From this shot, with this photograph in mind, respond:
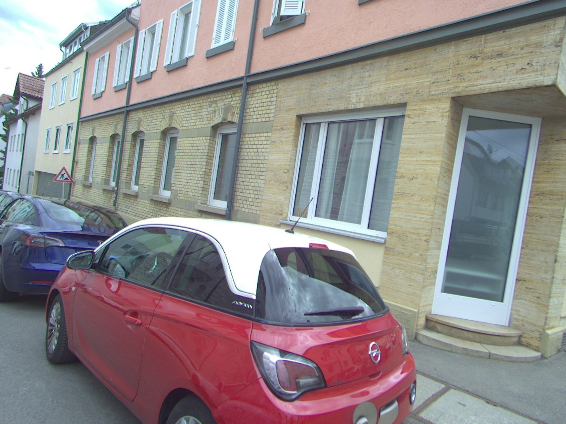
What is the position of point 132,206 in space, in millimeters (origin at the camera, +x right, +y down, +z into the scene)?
(-5100, -162, 12022)

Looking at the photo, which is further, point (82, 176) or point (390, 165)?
point (82, 176)

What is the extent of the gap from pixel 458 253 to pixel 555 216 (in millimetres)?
1296

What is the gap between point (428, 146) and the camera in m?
4.79

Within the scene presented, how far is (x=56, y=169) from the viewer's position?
20295 mm

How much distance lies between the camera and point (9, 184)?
31.5 m

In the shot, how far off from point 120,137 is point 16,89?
24.6 m

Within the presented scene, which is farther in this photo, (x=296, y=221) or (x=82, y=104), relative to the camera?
(x=82, y=104)

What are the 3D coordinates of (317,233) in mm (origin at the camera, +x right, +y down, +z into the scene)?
(614, 358, 6081)

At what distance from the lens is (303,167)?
6.90 meters

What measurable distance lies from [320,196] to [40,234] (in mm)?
4285

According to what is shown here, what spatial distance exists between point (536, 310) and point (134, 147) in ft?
40.8

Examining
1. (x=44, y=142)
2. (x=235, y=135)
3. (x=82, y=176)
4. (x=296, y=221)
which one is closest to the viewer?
(x=296, y=221)

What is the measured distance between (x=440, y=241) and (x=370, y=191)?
1.32 meters

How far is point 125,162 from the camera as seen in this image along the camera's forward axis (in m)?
12.8

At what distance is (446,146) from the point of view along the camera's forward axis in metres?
4.58

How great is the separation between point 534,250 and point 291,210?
13.0ft

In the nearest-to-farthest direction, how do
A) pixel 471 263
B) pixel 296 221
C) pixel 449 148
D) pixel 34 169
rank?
pixel 449 148 < pixel 296 221 < pixel 471 263 < pixel 34 169

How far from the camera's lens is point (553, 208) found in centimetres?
458

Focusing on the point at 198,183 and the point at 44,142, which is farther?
the point at 44,142

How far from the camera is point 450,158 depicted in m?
4.75

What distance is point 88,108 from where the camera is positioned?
16823 mm

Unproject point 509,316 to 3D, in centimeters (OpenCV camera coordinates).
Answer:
(323, 143, 484)
